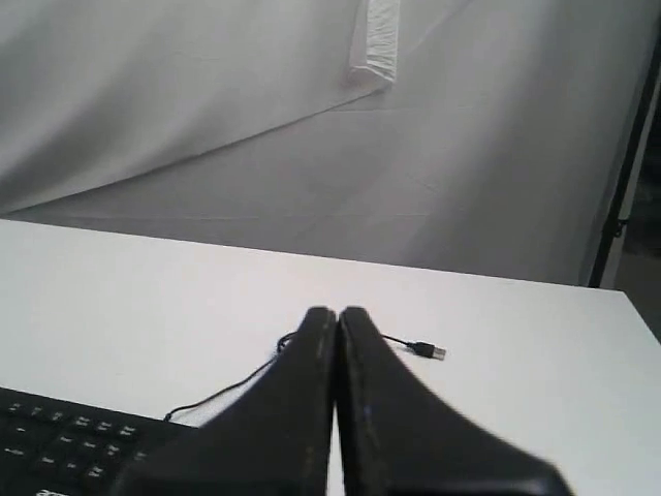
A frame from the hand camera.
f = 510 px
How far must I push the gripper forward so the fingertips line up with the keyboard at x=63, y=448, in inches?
About 7.0 in, forward only.
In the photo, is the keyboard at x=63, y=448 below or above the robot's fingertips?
The keyboard at x=63, y=448 appears below the robot's fingertips in the photo.
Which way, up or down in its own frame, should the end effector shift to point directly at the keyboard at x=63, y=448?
Go down.
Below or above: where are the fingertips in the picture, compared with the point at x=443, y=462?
The fingertips appear above the point at x=443, y=462 in the picture.
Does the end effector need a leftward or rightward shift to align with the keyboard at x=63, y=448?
That's left.
